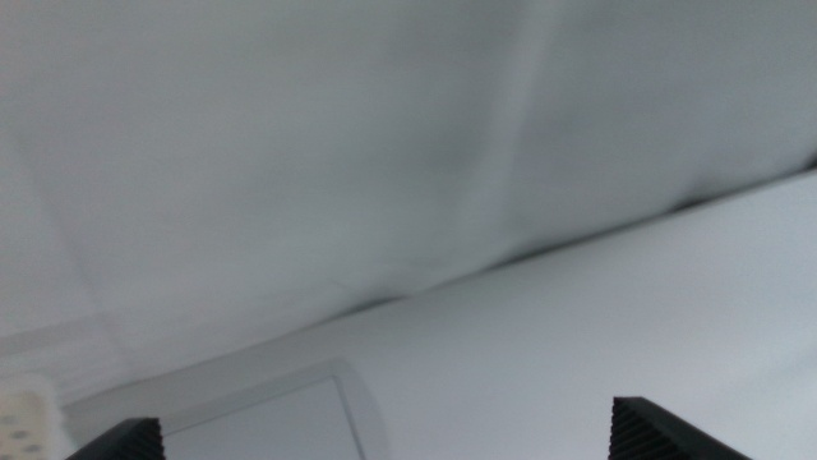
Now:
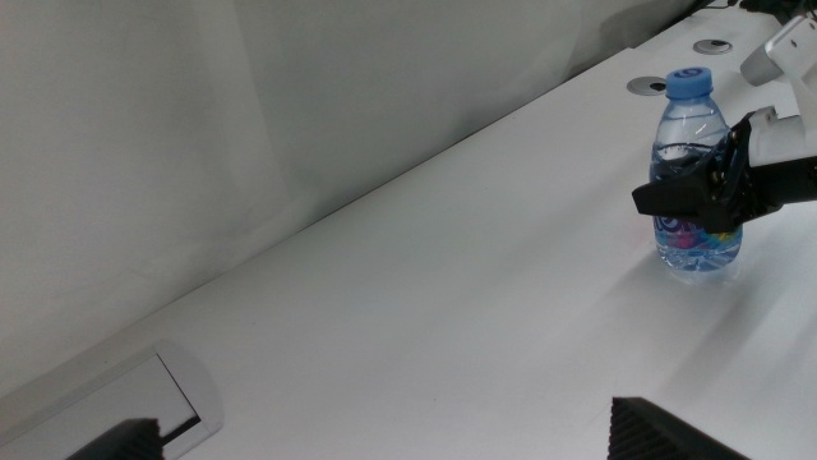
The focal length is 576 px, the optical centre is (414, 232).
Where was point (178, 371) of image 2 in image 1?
[353, 405]
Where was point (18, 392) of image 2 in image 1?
[195, 366]
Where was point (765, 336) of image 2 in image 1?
out of view
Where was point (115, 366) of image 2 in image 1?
[292, 370]
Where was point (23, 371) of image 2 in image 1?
[207, 349]
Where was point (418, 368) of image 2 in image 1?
out of view
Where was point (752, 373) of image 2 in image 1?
out of view
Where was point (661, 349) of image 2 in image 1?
out of view
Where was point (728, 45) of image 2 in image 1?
out of view
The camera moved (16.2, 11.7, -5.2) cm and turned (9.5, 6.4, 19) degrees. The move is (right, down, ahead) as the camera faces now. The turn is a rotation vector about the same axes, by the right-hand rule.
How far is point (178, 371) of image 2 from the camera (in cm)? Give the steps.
In image 1: (353, 405)
Lens distortion: small
Without the rotation = (353, 405) rotated by (-9.5, -6.4, -19) degrees = (363, 540)
Parallax in x = 363 - 178 = 185 px
Pixels from centre = 363 - 414 = -51 px
Depth = (focal length · move right - pixels from centre · move ahead) / parallax = (576 · 16.2 - (-51) · (-5.2)) / 185 = (9331.2 - 265.2) / 185 = 9066 / 185 = 49.0 cm
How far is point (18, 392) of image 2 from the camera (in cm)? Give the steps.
In image 1: (195, 366)
Lens distortion: small
Without the rotation = (195, 366) rotated by (-9.5, -6.4, -19) degrees = (181, 564)
Parallax in y = 564 - 392 = 172 px
Pixels from centre = 564 - 232 = 332 px
Depth = (focal length · move down - pixels from centre · move ahead) / parallax = (576 · 11.7 - 332 · (-5.2)) / 172 = (6739.2 - (-1726.4)) / 172 = 8465.6 / 172 = 49.2 cm
